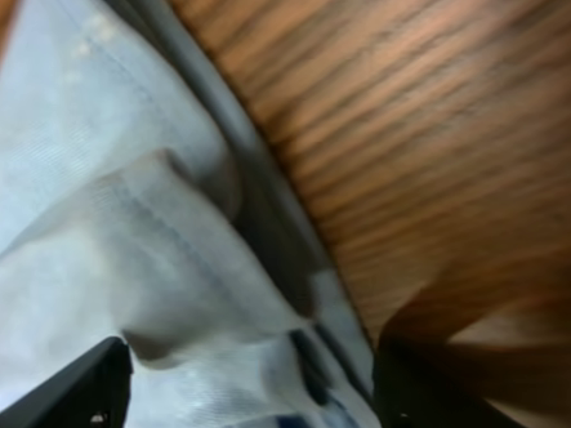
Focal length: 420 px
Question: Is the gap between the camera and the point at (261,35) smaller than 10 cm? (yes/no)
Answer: Yes

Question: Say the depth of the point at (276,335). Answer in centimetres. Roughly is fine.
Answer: 10 cm

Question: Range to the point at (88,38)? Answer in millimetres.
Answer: 95 mm

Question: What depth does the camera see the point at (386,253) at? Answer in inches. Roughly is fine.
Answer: 3 in

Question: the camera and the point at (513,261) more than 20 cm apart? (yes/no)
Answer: No

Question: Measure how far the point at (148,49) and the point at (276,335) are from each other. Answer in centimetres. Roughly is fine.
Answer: 7 cm

